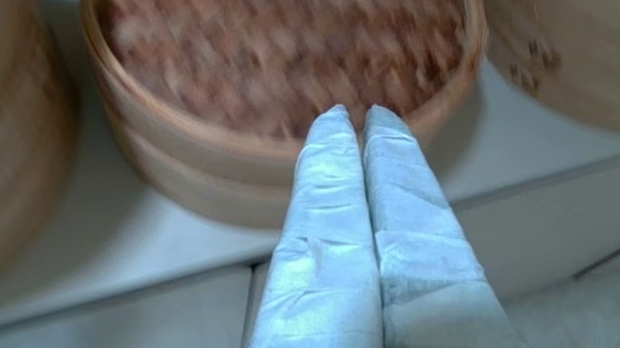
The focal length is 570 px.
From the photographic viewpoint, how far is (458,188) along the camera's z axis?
1.500 feet

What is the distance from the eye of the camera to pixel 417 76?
34.9cm

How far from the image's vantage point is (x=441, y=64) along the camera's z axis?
35.3 cm

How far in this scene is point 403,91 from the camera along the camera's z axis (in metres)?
0.34
